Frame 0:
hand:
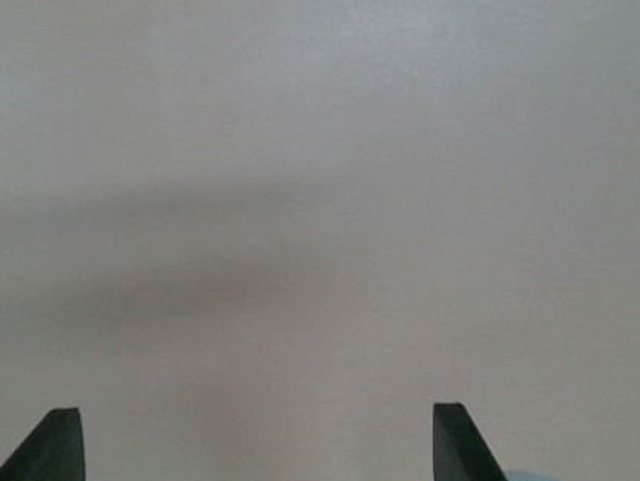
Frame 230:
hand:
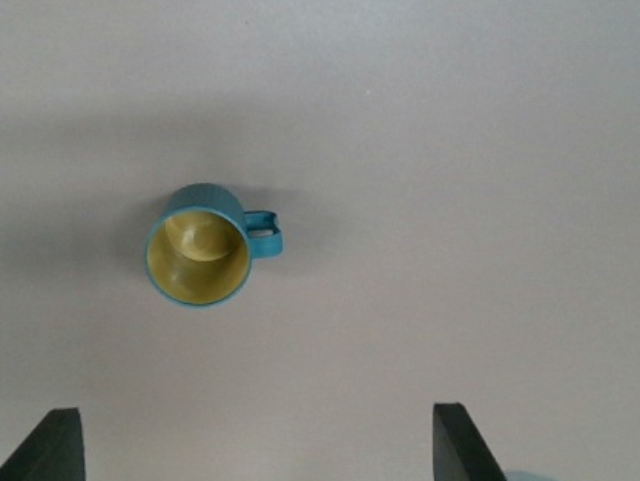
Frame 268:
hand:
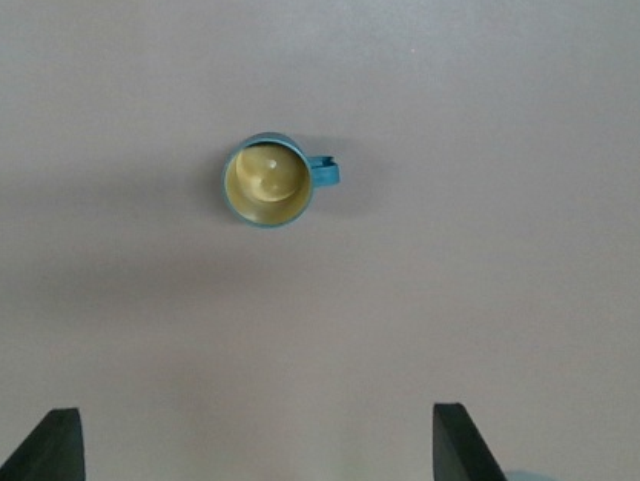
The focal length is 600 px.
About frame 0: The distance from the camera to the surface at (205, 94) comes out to 23.8 in.
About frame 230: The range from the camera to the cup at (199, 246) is 21.1 in.
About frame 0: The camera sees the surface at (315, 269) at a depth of 25.7 in.
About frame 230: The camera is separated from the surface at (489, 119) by 21.1 in.
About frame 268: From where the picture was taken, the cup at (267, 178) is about 24.0 in away.
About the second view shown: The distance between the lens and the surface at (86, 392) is 22.9 in.
